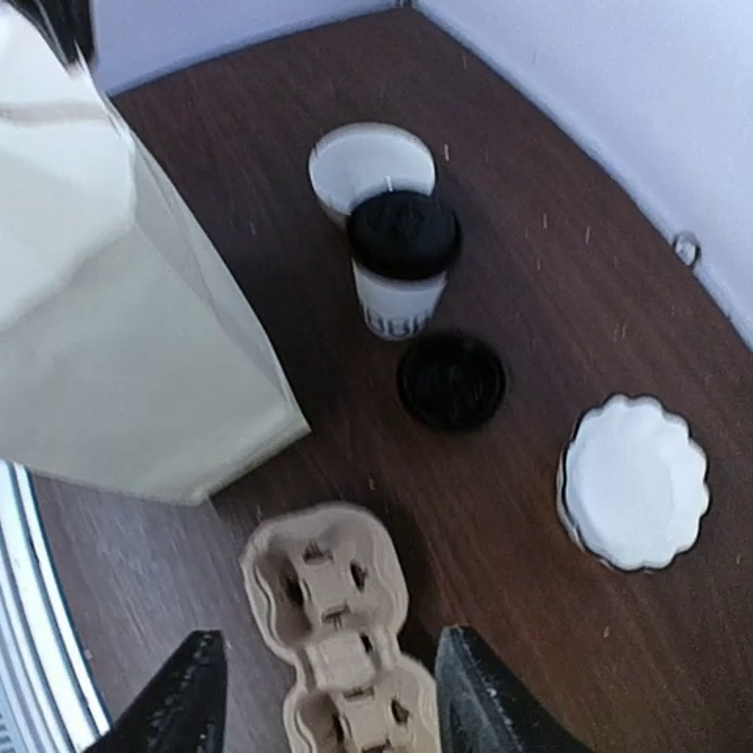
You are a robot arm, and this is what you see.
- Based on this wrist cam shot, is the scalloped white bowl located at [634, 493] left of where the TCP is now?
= No
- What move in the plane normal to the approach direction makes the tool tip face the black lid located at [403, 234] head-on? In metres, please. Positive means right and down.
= [+0.054, -0.030]
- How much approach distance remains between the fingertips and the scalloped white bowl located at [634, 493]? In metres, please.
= 0.249
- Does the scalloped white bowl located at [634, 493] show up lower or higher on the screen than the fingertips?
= Higher
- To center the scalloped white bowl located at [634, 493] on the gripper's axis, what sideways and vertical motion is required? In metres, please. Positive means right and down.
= [+0.256, +0.158]
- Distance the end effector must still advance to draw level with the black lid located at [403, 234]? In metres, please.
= 0.309
